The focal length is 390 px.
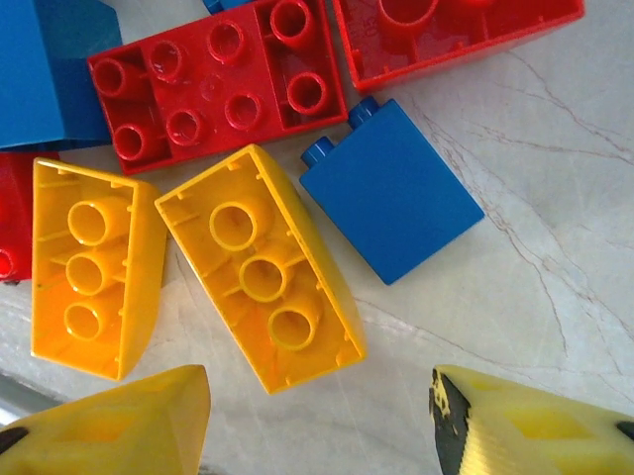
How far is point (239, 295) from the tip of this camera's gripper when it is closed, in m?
0.04

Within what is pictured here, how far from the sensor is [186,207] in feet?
0.35

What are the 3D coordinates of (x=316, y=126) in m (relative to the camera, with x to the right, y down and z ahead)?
(0.001, -0.028, 0.095)

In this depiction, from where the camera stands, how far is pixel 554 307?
11.5cm

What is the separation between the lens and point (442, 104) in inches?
4.19

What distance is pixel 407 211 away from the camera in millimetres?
101

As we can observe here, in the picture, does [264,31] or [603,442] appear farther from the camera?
[264,31]

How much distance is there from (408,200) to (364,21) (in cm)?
4.6

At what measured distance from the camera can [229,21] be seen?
9.0cm

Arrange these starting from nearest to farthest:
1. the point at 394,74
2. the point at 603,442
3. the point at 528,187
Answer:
the point at 603,442 < the point at 394,74 < the point at 528,187

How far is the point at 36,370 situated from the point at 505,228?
17.9 centimetres

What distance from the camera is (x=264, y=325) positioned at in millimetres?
118

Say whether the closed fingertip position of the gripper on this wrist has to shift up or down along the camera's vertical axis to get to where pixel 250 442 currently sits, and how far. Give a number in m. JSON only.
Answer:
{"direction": "down", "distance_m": 0.041}

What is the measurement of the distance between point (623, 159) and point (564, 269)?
0.03 meters

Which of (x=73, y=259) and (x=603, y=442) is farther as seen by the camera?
(x=73, y=259)

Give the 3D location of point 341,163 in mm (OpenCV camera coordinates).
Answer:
(7, -19, 101)

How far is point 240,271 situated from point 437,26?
0.256ft

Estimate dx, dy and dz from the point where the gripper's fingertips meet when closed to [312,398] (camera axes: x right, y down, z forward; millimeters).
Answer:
(-1, 21, 43)

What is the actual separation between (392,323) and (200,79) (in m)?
0.09

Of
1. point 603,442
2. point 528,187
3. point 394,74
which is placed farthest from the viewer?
point 528,187

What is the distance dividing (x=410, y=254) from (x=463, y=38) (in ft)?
0.18

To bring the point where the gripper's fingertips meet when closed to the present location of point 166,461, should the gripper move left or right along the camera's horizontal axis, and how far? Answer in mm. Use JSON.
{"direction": "left", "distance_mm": 28}

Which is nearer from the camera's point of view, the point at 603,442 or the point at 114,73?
the point at 603,442

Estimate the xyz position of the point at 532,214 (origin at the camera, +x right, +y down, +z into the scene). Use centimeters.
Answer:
(6.2, -0.7, 11.0)

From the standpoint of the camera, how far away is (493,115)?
0.10 meters

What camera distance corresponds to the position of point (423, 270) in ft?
0.39

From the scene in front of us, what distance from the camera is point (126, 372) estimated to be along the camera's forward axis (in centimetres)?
12.1
